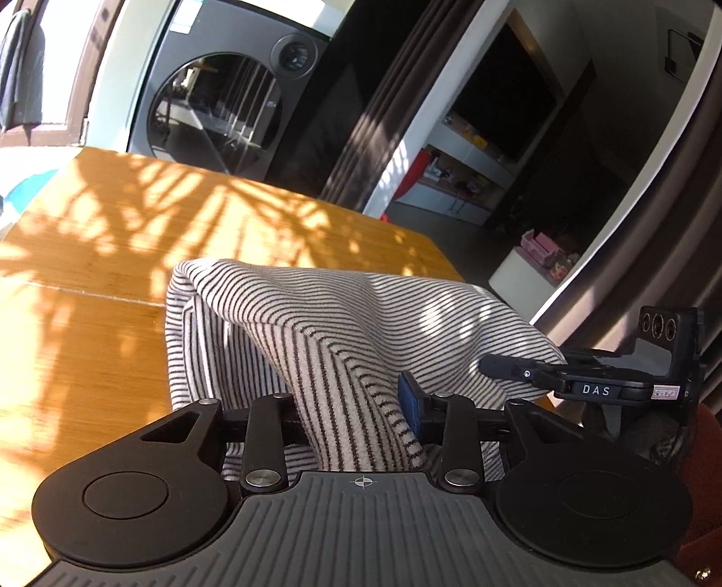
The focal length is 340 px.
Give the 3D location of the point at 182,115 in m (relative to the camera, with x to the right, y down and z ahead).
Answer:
(-0.626, -0.637, 0.933)

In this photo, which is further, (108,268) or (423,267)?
(423,267)

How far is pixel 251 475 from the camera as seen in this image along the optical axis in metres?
0.061

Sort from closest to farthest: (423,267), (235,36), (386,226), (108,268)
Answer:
(108,268) → (423,267) → (386,226) → (235,36)

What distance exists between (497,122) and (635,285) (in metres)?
2.542

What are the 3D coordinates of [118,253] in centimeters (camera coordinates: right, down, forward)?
(-19.5, -3.5, 21.7)

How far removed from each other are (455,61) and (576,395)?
54.05 inches

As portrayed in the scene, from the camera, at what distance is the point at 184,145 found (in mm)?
1026

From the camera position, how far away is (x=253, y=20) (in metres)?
0.803

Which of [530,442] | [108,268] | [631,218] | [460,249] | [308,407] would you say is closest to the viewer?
[530,442]

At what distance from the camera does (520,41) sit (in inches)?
77.94

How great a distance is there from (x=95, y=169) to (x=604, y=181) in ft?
15.197

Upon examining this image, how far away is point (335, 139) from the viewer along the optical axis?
1.428 m

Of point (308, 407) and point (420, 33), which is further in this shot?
point (420, 33)

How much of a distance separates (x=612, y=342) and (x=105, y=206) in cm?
111.5

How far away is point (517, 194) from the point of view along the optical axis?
3.711 metres

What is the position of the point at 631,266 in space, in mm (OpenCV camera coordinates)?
(771, -90, 736)

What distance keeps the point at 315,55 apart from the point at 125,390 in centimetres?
131.3

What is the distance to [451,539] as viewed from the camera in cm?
4.5

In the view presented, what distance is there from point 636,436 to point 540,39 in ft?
10.940

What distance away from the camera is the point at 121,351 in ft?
0.541

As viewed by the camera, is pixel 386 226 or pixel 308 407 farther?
pixel 386 226

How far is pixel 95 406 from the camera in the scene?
0.431 feet
